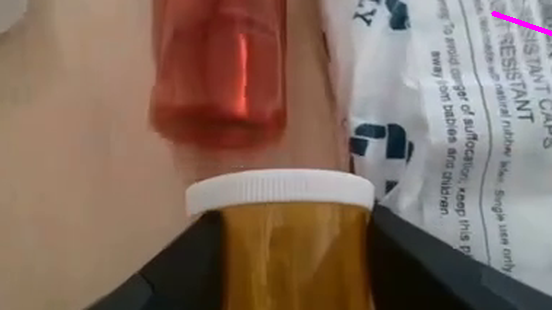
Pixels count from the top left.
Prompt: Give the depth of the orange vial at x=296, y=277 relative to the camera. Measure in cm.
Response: 8.5 centimetres

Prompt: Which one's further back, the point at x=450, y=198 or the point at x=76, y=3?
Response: the point at x=76, y=3

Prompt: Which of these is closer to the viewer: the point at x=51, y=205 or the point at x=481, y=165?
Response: the point at x=481, y=165

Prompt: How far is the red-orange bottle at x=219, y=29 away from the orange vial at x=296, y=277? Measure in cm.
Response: 6.5 centimetres

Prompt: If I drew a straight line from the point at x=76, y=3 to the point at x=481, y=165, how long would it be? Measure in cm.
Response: 12.7 centimetres

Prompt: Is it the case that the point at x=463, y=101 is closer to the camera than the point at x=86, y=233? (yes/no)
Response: yes

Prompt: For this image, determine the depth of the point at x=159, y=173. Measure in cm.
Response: 13.6 centimetres

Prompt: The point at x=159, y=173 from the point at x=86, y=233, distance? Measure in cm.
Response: 2.6 centimetres

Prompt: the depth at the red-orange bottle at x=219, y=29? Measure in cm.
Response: 11.7 centimetres

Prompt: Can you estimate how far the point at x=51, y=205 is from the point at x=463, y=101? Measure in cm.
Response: 11.1 centimetres

